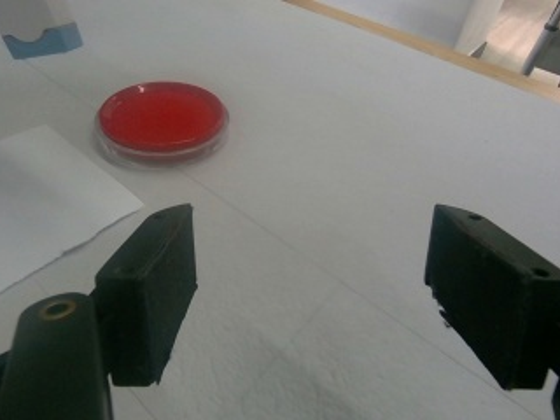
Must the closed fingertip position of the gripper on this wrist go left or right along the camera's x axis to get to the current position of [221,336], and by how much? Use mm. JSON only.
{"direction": "left", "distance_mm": 31}

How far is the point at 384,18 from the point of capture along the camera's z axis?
1585mm

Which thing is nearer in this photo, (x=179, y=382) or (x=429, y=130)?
(x=179, y=382)

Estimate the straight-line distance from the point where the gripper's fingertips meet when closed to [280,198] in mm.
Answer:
100

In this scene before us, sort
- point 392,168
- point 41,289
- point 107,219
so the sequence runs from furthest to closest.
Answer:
point 392,168 > point 107,219 > point 41,289

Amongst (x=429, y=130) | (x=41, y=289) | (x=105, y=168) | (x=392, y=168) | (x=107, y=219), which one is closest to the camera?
(x=41, y=289)

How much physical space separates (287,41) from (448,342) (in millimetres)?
308

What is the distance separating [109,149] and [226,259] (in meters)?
0.103

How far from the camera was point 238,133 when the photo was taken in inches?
9.84

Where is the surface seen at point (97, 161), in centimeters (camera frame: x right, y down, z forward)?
(-10.4, -2.7, 21.6)

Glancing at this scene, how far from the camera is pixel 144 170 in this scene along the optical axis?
8.46 inches

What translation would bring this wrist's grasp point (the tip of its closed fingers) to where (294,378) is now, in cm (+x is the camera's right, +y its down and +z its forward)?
(-0.3, 5.7, 3.0)

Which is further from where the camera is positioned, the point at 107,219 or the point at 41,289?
the point at 107,219

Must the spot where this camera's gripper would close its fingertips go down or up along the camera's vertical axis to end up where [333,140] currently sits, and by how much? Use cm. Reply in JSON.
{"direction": "up", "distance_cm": 5.3}

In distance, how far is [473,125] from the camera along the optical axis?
29.1cm

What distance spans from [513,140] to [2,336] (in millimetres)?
327

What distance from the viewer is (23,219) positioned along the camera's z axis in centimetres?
18.1

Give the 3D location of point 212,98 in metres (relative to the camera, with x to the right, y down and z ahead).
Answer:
(-0.044, -0.073, 0.249)

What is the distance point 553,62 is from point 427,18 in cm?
48.2

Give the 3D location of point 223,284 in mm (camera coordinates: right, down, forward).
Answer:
(-25, 33, 168)

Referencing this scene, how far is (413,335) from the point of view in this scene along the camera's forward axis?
6.33 inches

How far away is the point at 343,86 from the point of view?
31.3cm

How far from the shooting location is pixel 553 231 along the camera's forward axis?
0.217 metres

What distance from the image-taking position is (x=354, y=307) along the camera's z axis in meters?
0.167

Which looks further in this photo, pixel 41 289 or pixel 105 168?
pixel 105 168
